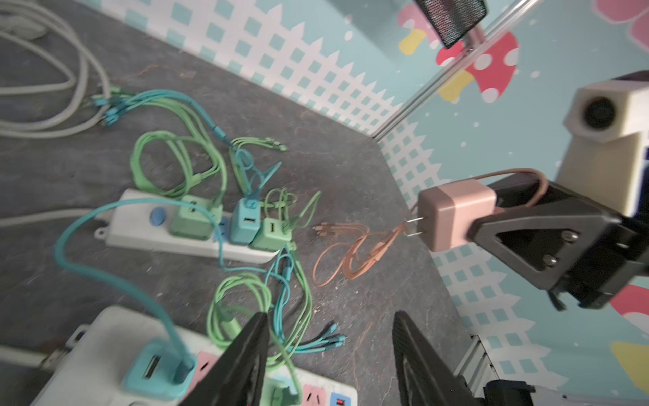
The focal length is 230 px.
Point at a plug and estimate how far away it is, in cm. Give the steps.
Location: (271, 239)
Endpoints: (266, 250), (281, 221)
Span in the image = √((281 - 266)² + (250 - 221)²) = 33 px
Actual span ≈ 4.3 cm
Distance = focal length · actual span / span in the image = 230 · 4.3 / 33 = 30.0 cm
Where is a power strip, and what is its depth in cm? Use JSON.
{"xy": [106, 343], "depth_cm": 18.2}
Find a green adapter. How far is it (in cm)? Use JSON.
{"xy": [190, 226], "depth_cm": 23.6}
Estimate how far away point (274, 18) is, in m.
0.489
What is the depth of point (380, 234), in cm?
59.1
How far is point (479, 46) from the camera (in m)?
0.721
